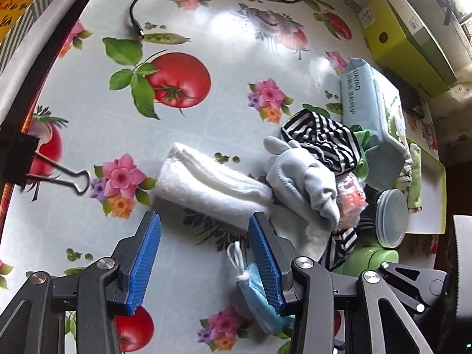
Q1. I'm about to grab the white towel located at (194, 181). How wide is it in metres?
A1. 0.043 m

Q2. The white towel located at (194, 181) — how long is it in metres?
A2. 0.102 m

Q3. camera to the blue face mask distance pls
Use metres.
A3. 0.188 m

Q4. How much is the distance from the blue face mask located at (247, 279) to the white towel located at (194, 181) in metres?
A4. 0.100 m

